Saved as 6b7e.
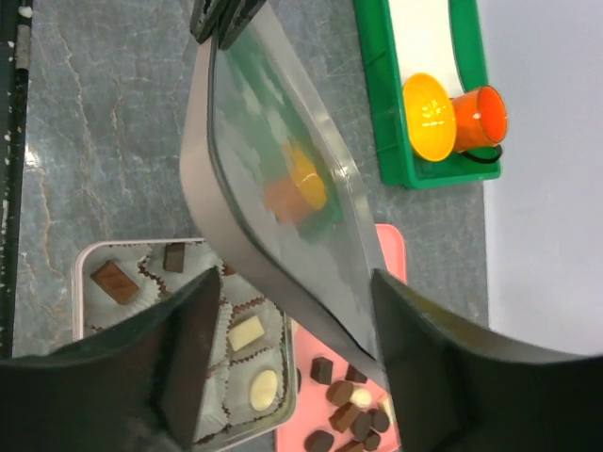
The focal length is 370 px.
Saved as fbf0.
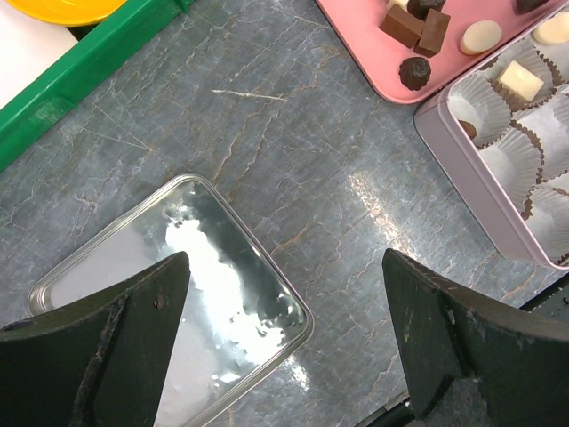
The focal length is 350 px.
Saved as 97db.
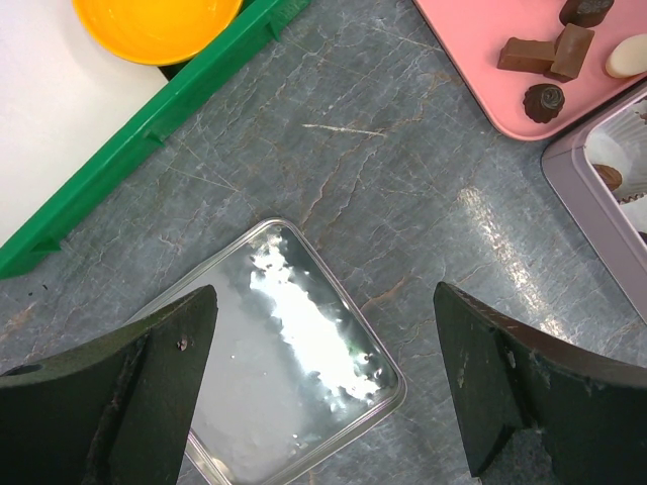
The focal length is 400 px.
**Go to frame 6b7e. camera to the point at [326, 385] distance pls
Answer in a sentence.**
In camera coordinates, the point at [326, 385] has a depth of 0.446m.

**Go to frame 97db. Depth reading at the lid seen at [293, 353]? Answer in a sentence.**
In camera coordinates, the lid seen at [293, 353] has a depth of 0.327m.

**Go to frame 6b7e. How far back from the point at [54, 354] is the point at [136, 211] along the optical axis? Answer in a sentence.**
The point at [136, 211] is more remote from the camera than the point at [54, 354] by 0.264m.

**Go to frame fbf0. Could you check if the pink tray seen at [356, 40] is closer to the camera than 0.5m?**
Yes.

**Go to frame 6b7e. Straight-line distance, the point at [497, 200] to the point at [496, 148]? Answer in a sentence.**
Measured in 3D, the distance from the point at [497, 200] to the point at [496, 148] is 0.146m.

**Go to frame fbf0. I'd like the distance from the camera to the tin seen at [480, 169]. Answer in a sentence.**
The distance from the camera to the tin seen at [480, 169] is 0.283m.

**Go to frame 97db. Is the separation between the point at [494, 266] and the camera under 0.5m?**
Yes.

